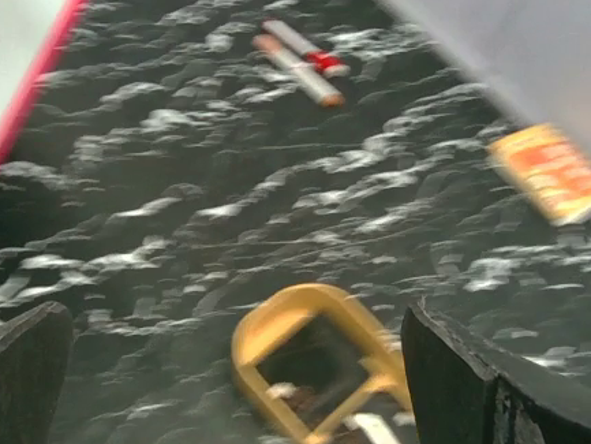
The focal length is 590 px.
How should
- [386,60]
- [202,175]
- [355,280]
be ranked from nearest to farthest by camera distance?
[355,280]
[202,175]
[386,60]

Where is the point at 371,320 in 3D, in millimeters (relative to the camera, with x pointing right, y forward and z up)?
(64, 507, -84)

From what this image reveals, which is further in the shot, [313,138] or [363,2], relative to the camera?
[363,2]

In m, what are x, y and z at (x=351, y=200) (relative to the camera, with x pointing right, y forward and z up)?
(0.053, 0.580, 0.021)

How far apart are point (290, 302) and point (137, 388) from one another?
0.445ft

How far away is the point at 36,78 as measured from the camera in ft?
1.13

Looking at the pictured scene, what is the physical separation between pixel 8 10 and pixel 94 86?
255mm

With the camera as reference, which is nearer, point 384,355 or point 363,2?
point 384,355

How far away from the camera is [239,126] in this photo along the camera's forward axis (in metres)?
0.61

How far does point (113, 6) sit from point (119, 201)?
28.6 cm

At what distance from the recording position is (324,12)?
29.19 inches

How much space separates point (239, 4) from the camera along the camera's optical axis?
72.6 centimetres

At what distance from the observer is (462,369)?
10.7cm

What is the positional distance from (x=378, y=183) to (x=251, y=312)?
0.19m

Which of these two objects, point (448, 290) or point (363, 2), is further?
point (363, 2)

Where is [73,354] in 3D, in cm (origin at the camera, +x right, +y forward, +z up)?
(-17.4, 44.7, -10.3)

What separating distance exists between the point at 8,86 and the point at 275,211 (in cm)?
26.5

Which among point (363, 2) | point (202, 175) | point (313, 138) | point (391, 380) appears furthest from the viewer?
point (363, 2)

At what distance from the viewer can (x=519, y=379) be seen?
0.09 meters

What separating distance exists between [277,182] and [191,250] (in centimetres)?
11.4

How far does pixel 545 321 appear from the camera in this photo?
1.752ft

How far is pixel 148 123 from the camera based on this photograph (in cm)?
59.5

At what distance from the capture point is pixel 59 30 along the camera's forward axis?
33.7 cm
